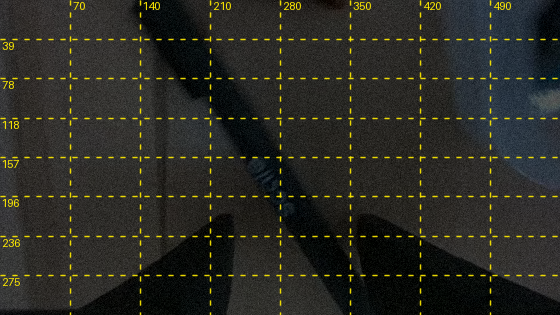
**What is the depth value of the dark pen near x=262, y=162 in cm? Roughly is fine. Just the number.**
10

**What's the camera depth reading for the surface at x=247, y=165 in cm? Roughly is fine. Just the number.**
10

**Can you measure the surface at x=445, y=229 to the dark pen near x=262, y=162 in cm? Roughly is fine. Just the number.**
6

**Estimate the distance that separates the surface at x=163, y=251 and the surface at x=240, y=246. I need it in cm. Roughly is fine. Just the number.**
2

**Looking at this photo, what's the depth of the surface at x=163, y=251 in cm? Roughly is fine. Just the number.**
11

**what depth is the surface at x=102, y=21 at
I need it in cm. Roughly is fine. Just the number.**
10

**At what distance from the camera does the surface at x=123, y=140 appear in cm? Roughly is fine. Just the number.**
10

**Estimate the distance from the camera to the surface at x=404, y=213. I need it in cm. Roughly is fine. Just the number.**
11

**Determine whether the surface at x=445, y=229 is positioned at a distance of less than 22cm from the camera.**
yes

